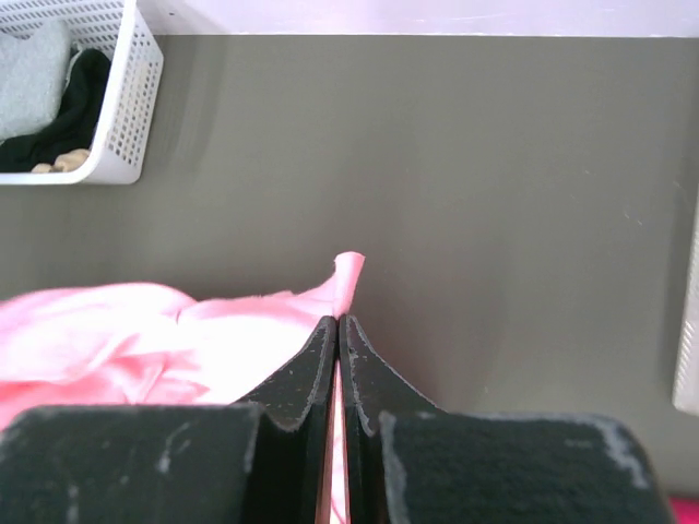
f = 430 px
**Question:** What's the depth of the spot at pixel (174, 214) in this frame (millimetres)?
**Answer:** Around 538 millimetres.

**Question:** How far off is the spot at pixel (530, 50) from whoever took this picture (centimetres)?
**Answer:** Around 45.5 centimetres.

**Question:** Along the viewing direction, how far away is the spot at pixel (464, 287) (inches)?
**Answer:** Around 16.8 inches.

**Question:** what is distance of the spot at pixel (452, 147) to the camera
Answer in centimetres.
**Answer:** Around 45.7 centimetres.

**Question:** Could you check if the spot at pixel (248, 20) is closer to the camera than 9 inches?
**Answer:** No.

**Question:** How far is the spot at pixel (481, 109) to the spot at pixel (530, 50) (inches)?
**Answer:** Around 3.3 inches.

